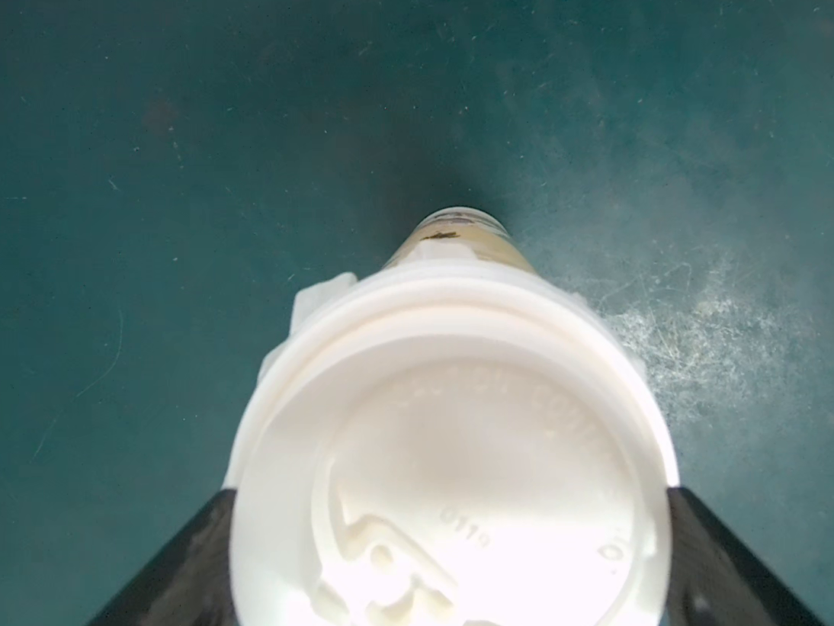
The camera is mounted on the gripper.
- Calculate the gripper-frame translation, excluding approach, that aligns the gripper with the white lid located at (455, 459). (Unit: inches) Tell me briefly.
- About 0.0 inches right and 0.6 inches up.
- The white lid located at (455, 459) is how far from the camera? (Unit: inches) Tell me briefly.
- 3.5 inches from the camera.
